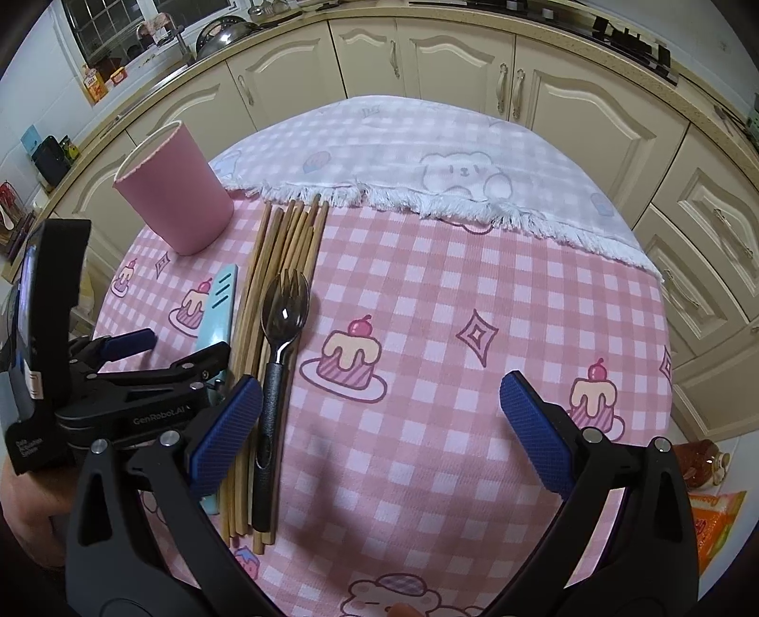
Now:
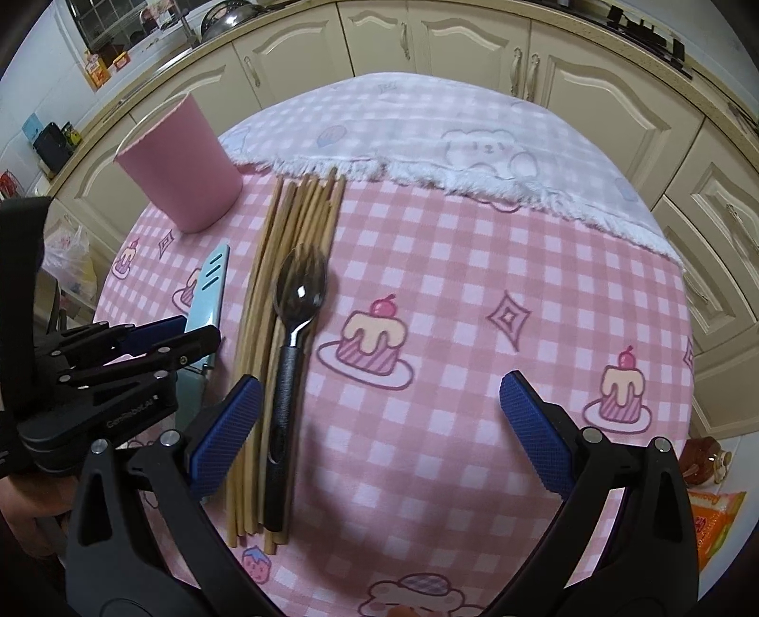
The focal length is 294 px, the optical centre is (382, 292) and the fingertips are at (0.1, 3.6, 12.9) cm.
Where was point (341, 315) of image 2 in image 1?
[322, 335]
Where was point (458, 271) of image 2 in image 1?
[430, 292]
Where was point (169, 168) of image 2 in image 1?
[164, 195]
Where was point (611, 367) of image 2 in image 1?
[580, 379]
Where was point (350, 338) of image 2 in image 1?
[330, 356]
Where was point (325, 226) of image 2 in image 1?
[308, 251]
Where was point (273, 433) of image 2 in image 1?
[260, 441]
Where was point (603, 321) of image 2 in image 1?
[573, 335]
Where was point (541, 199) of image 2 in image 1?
[513, 219]
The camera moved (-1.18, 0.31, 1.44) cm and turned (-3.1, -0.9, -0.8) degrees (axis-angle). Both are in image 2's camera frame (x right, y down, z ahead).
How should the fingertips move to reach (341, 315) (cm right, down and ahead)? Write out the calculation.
Match in image 1: (322, 335)
Lens distortion: too large to triangulate
Depth by eye ~ 16.9 cm
Right of the camera = (x - centre x) * depth / focal length = (341 - 382) * 16.9 / 294 = -2.4 cm
Down from the camera = (y - centre y) * depth / focal length = (315 - 292) * 16.9 / 294 = 1.3 cm
Offset = (right, down, depth) - fingertips = (-2.4, 1.3, 16.9) - (0.1, 3.6, 12.9) = (-2.5, -2.3, 4.0) cm
Between the fingers? no
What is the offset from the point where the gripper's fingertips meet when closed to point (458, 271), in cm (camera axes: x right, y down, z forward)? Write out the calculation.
Match in image 1: (430, 292)
Lens distortion: too large to triangulate
Depth by eye ~ 16.9 cm
Right of the camera = (x - centre x) * depth / focal length = (458 - 382) * 16.9 / 294 = 4.4 cm
Down from the camera = (y - centre y) * depth / focal length = (271 - 292) * 16.9 / 294 = -1.2 cm
Offset = (right, down, depth) - fingertips = (4.4, -1.2, 16.9) - (0.1, 3.6, 12.9) = (4.3, -4.8, 4.0) cm
Between the fingers? no
